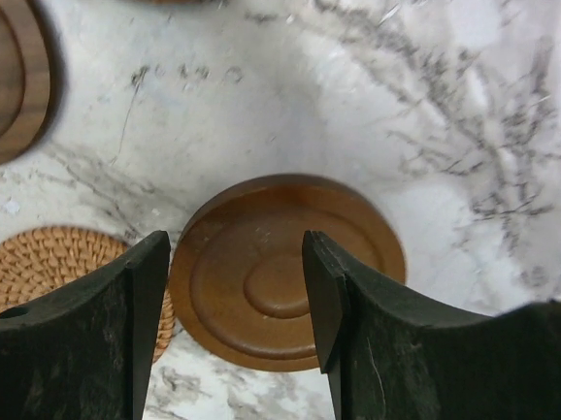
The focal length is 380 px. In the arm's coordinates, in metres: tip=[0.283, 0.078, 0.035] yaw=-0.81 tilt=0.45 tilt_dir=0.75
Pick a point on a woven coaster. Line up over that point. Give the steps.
Woven coaster: pixel (36, 261)
Going straight down, the gripper lands at: (236, 218)
Gap right in the picture ~ -0.094 m
Gap up in the picture ~ -0.025 m
Picture right, in the arm's axes = (cos(yaw), sin(yaw)) = (cos(-0.81), sin(-0.81)) = (0.689, -0.724)
Picture up, in the arm's axes = (-sin(yaw), cos(yaw)) = (0.724, 0.689)
Move = gap right * picture right + gap up * picture up = -0.094 * (0.689, -0.724) + (-0.025) * (0.724, 0.689) = (-0.083, 0.051) m
New position = tip + move = (0.283, 0.078) + (-0.083, 0.051) = (0.200, 0.129) m
Length of the move = sqrt((-0.083)**2 + 0.051**2) = 0.097 m
Already lined up (within 0.02 m)? 0.097 >= 0.02, so no
